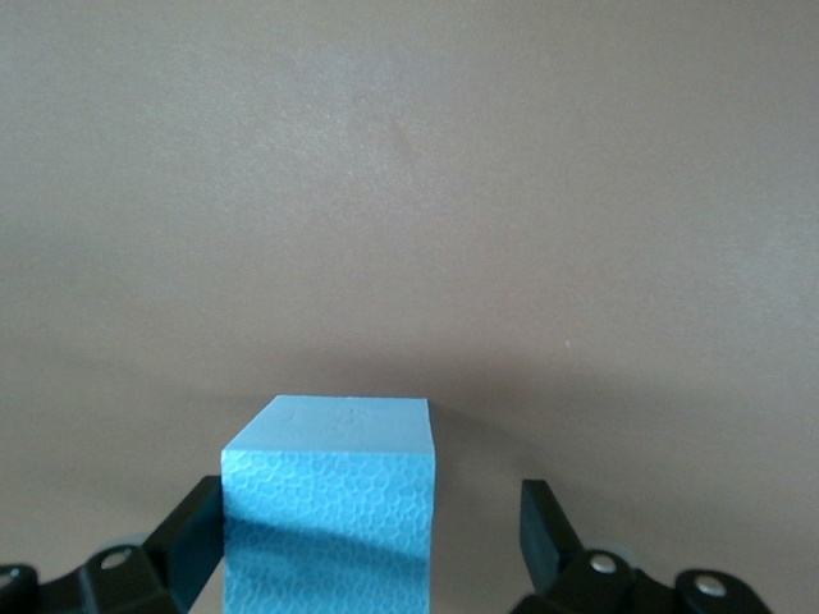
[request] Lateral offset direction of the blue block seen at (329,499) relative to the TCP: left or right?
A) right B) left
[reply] B
